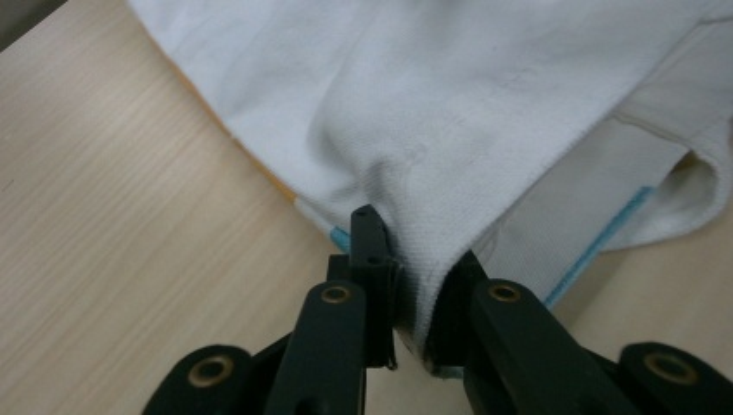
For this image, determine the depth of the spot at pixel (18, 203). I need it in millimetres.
233 mm.
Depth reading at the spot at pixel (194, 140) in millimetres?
214 mm.
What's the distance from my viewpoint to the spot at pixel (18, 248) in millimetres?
212 mm.
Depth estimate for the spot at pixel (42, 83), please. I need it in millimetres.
302 mm.
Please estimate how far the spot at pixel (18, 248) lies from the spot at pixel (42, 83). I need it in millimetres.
166 mm.
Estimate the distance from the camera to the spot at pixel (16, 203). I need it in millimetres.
233 mm.
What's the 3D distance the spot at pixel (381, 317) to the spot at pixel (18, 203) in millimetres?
270 mm.
